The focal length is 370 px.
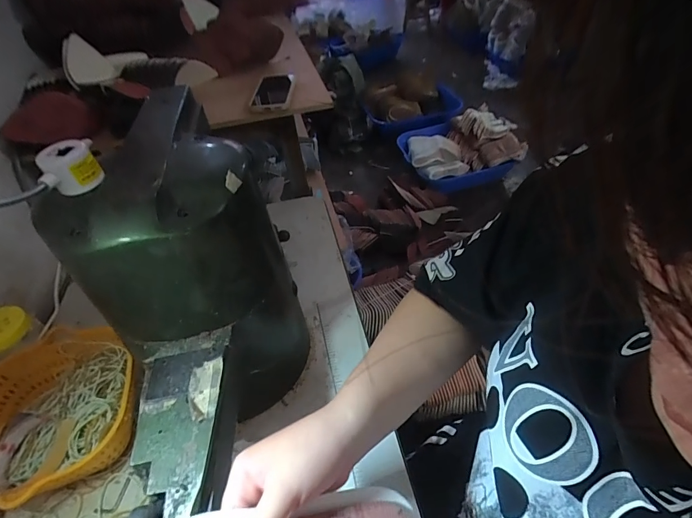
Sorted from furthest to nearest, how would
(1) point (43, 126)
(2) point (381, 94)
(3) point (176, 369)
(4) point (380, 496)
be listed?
(2) point (381, 94)
(1) point (43, 126)
(3) point (176, 369)
(4) point (380, 496)

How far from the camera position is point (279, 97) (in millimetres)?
837

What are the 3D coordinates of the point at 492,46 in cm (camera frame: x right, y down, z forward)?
(81.8, -119.0, 209.2)

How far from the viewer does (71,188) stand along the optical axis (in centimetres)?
32.5

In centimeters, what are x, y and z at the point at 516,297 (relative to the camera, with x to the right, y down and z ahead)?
(12.7, 2.8, 27.9)

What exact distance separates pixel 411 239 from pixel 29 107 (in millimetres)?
1315

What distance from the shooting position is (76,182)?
0.32m

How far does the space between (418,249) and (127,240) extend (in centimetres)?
122.1

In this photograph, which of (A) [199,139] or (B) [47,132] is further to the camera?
(B) [47,132]

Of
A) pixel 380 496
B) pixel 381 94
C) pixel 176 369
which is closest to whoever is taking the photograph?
pixel 380 496

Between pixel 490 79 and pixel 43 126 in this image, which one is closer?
pixel 43 126

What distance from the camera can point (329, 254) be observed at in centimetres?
73.3

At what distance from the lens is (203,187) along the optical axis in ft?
1.10

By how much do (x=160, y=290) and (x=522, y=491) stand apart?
32.0cm

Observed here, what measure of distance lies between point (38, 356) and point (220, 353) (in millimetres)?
345

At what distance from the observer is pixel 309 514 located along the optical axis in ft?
0.92

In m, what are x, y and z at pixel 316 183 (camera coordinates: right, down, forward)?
(-0.105, -0.268, 1.321)

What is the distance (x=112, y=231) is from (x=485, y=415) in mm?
542

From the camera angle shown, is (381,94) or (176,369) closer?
(176,369)

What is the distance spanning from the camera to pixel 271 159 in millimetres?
1092

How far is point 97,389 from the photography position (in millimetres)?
480

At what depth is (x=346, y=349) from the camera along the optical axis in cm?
56.6

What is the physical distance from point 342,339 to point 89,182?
38.6 centimetres
